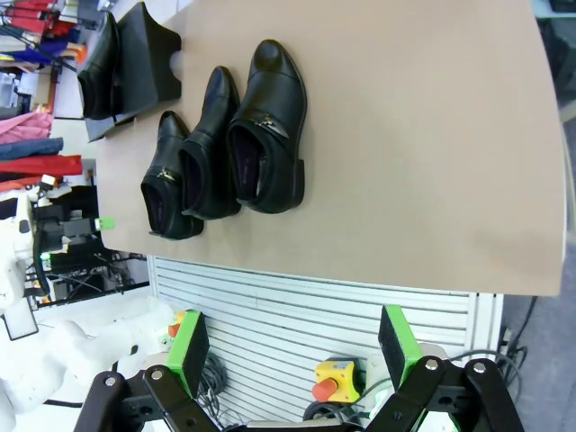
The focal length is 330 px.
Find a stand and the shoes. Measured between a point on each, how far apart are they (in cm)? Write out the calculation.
Stand: pixel (148, 55), depth ~ 57.4 cm
Shoes: pixel (265, 134), depth ~ 41.2 cm
Difference across the image ~ 34.8 cm
Depth difference = 57.4 - 41.2 = 16.2 cm
Distance = sqrt(difference across the image**2 + depth difference**2) = sqrt(34.8**2 + 16.2**2) = 38.4 cm
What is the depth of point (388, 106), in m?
0.389
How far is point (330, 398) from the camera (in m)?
0.565
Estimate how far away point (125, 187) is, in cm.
84.5
